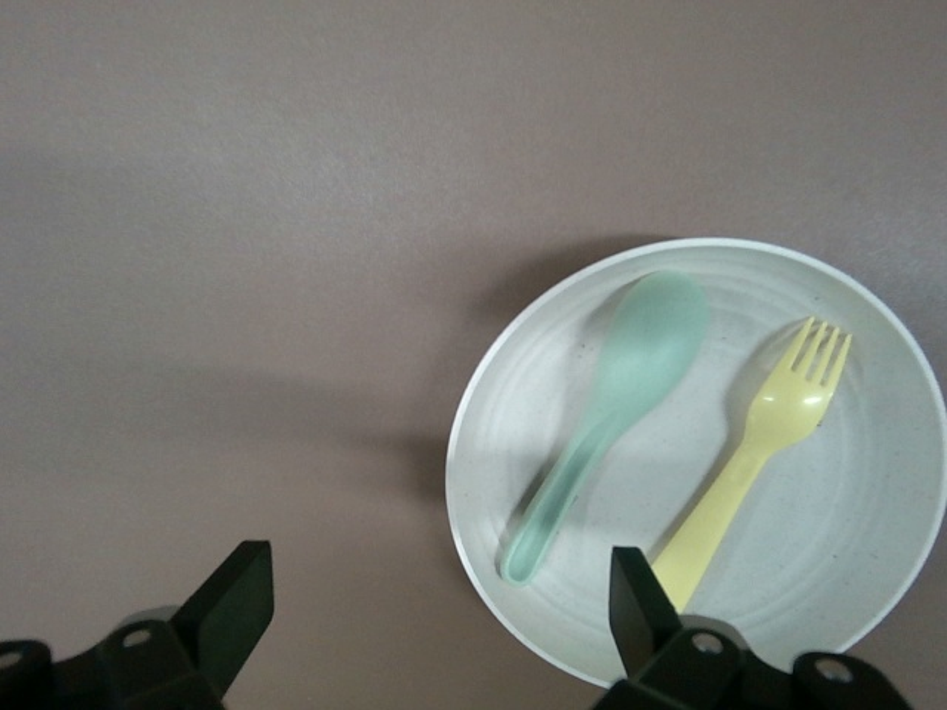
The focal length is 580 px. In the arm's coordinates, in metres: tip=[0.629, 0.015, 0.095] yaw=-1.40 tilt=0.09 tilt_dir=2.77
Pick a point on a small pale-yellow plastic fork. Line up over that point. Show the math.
Small pale-yellow plastic fork: pixel (790, 403)
Where the gripper would land: (462, 477)
Gap right in the picture ≈ 0.134 m
Gap up in the picture ≈ 0.031 m
Picture right, in the arm's axes = (cos(yaw), sin(yaw)) = (cos(-1.40), sin(-1.40)) = (0.170, -0.985)
Picture up, in the arm's axes = (-sin(yaw), cos(yaw)) = (0.985, 0.170)
Move = gap right · picture right + gap up · picture up = 0.134 · (0.170, -0.985) + 0.031 · (0.985, 0.170) = (0.053, -0.127) m
New position = tip + move = (0.629, 0.015) + (0.053, -0.127) = (0.682, -0.112) m
Length of the move = √(0.053² + (-0.127)²) = 0.138 m
Lined up before the move (within 0.02 m)? 0.138 ≥ 0.02, so no
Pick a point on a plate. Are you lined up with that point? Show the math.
Plate: pixel (830, 539)
Where the gripper would land: (462, 477)
Gap right in the picture ≈ 0.163 m
Gap up in the picture ≈ -0.036 m
Picture right, in the arm's axes = (cos(yaw), sin(yaw)) = (cos(-1.40), sin(-1.40)) = (0.170, -0.985)
Picture up, in the arm's axes = (-sin(yaw), cos(yaw)) = (0.985, 0.170)
Move = gap right · picture right + gap up · picture up = 0.163 · (0.170, -0.985) + (-0.036) · (0.985, 0.170) = (-0.008, -0.167) m
New position = tip + move = (0.629, 0.015) + (-0.008, -0.167) = (0.621, -0.152) m
Length of the move = √((-0.008)² + (-0.167)²) = 0.167 m
Lined up (within 0.02 m)? 0.167 ≥ 0.02, so no
